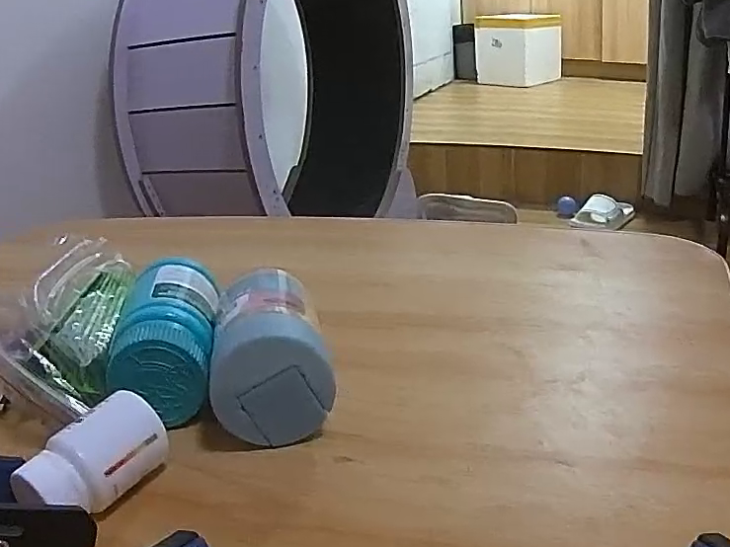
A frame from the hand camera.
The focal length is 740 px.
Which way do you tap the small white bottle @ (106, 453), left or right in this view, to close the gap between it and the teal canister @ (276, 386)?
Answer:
right
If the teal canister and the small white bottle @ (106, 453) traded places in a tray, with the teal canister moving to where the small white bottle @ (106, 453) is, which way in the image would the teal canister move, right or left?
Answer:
left
